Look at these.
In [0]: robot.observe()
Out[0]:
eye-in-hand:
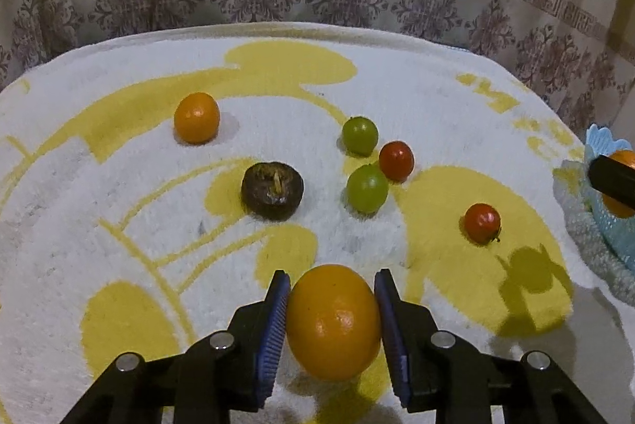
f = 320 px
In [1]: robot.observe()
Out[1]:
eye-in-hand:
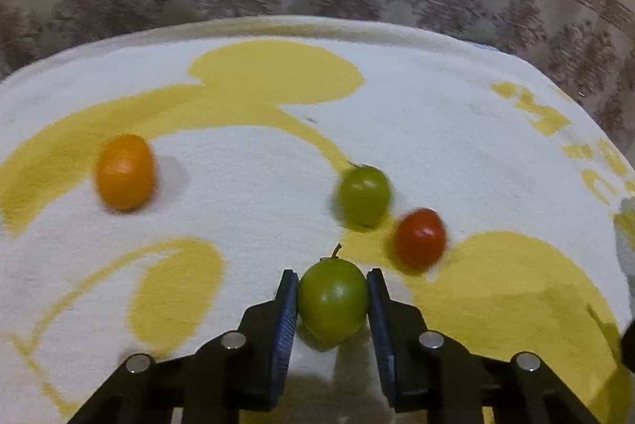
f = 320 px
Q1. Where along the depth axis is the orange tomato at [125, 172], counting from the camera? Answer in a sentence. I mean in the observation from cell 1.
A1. The depth at the orange tomato at [125, 172] is 13.7 centimeters.

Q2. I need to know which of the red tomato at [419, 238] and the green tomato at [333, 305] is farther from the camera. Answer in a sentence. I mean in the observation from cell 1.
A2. Of the pair the red tomato at [419, 238] and the green tomato at [333, 305], the one farther out is the red tomato.

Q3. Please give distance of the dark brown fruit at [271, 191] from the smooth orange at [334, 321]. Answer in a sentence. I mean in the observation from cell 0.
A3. From the dark brown fruit at [271, 191] to the smooth orange at [334, 321] it is 10.4 centimeters.

